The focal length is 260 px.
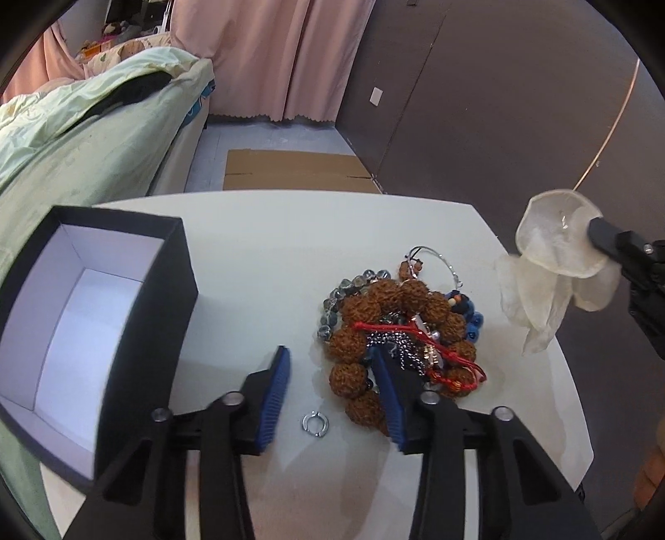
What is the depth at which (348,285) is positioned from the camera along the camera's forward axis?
0.166 metres

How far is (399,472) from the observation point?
0.109 metres

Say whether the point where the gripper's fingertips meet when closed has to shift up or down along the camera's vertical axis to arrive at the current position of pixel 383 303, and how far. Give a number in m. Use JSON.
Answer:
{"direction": "up", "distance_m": 0.025}

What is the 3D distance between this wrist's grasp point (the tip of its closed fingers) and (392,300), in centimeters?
4.2

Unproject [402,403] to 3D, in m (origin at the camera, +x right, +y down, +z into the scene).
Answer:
(0.023, 0.039, 0.076)

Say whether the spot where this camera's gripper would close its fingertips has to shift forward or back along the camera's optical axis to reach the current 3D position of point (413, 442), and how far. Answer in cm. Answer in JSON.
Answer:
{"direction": "back", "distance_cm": 6.9}

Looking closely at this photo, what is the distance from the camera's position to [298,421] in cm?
11.6

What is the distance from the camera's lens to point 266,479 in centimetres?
9.4

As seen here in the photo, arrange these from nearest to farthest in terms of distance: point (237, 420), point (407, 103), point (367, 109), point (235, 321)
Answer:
point (237, 420)
point (235, 321)
point (407, 103)
point (367, 109)

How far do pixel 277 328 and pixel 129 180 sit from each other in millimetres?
338

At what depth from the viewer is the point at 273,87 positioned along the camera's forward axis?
3.637ft

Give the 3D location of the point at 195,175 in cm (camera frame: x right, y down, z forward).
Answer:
(-58.3, -46.6, 91.0)

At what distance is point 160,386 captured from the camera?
0.090 meters

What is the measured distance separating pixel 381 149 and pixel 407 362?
1180 millimetres

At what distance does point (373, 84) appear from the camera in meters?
1.022

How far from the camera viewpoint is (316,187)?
3.373 feet

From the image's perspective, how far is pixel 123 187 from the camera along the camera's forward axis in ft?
0.805

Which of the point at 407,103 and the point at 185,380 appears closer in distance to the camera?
the point at 185,380

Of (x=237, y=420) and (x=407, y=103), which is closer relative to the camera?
(x=237, y=420)

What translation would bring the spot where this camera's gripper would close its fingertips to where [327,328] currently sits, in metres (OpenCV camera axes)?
(-0.002, -0.010, 0.016)

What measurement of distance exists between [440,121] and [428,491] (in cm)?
98.7

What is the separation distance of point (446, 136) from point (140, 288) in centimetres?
94.1

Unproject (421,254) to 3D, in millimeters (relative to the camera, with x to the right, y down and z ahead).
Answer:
(78, -26, 214)

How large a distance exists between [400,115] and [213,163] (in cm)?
86.0

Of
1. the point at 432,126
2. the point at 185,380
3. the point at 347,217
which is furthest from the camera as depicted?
the point at 432,126

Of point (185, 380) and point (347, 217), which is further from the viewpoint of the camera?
point (347, 217)

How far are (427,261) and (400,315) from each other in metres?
0.094
